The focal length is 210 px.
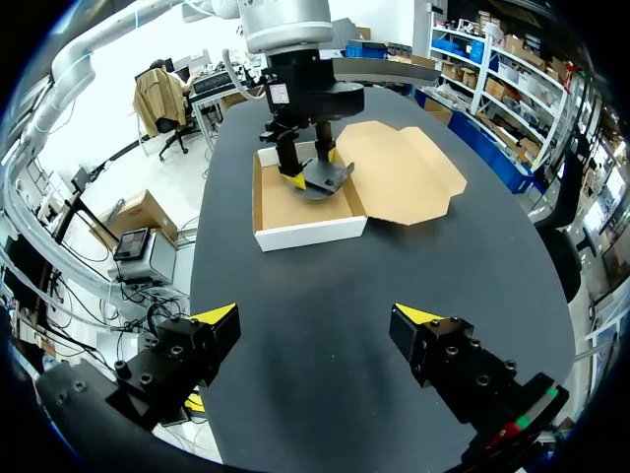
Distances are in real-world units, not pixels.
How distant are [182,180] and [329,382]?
2001 millimetres

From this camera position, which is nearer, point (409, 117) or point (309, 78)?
point (309, 78)

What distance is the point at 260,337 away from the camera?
0.214 metres

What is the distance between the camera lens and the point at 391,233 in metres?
0.288

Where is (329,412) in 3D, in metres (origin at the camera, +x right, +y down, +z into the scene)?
(0.013, 0.188, 0.163)

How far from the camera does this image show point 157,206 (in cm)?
100.6

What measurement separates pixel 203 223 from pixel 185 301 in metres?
0.831

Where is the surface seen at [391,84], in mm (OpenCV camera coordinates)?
(1050, -2161, 2215)

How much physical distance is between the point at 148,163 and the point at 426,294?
3.102 metres

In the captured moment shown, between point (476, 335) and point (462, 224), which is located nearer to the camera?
point (476, 335)

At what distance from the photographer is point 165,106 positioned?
1.437m

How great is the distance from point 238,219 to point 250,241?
0.171 feet

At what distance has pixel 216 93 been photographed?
3.382 ft

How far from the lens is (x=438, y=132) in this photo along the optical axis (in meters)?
0.478

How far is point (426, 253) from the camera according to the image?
0.266m

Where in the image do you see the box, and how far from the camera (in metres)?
(310,234), 0.265 metres

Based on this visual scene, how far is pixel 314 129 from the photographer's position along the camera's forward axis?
465 mm

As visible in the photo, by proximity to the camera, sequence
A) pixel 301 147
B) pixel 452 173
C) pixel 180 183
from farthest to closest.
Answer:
pixel 180 183, pixel 301 147, pixel 452 173

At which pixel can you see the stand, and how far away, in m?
(324, 177), 0.300 m
